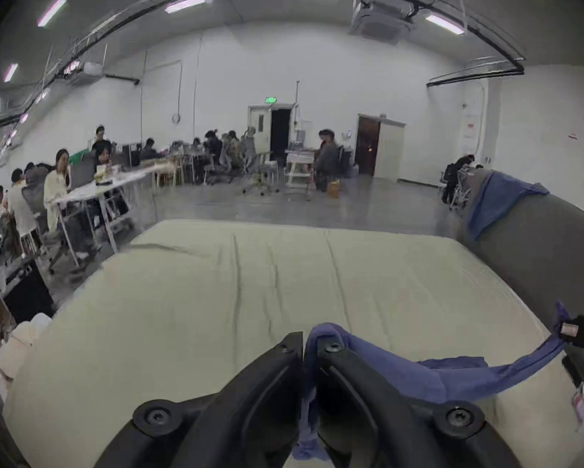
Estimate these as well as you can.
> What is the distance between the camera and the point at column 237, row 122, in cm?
602.9 centimeters.
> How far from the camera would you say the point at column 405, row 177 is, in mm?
Estimated at 6475 millimeters.
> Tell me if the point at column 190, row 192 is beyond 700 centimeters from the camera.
no
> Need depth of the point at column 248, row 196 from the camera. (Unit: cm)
Looks like 355.8 centimeters.
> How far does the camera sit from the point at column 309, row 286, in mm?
683 millimeters.
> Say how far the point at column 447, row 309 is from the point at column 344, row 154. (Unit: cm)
Best guess: 392.0 centimeters.
